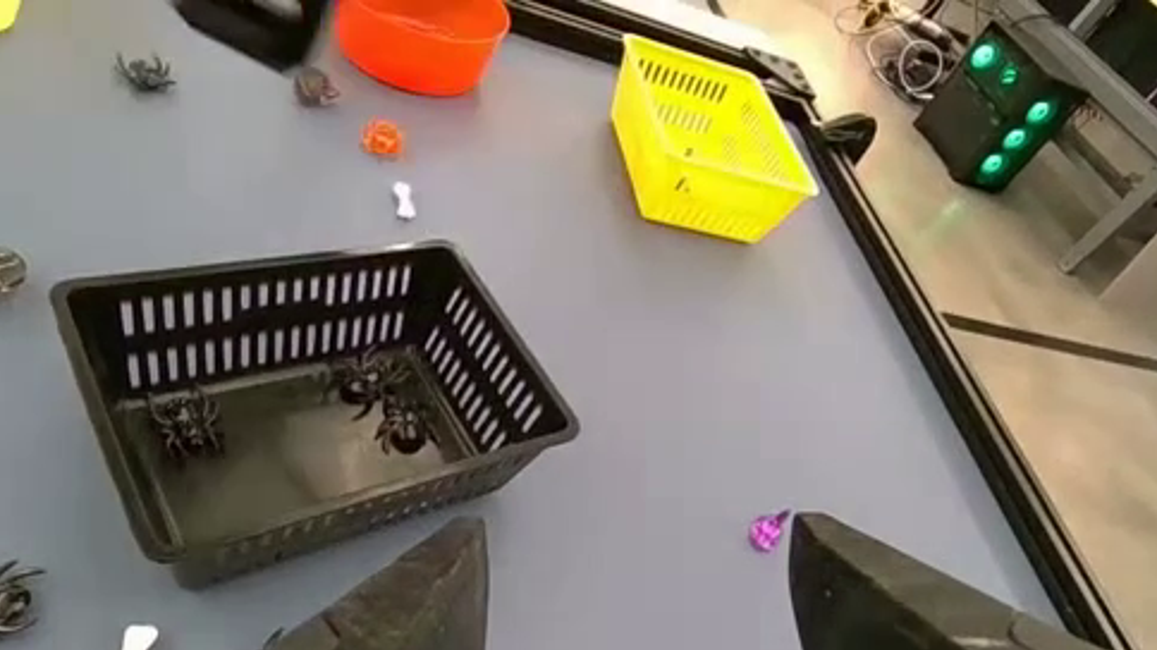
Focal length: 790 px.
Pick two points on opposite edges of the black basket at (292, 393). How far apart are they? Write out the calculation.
Actual size ~ 15.4 cm
Edge pixels: (102, 445), (503, 311)
Apparent size = sqrt((503 - 102)**2 + (445 - 311)**2) = 423 px
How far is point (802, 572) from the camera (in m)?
0.102
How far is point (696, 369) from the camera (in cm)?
43.7
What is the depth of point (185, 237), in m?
0.360
